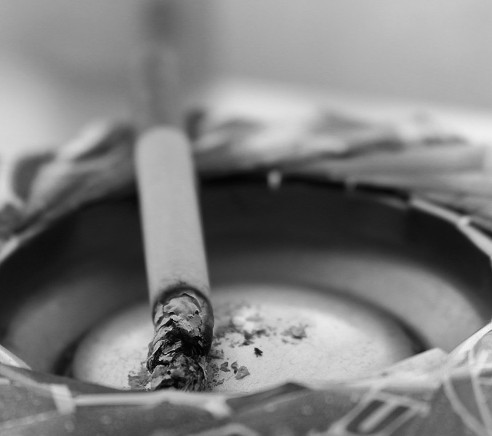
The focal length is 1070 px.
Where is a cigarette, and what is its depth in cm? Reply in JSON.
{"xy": [174, 261], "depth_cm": 14.2}
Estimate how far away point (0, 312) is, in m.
0.14
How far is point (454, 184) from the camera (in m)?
0.16
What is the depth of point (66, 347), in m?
0.14
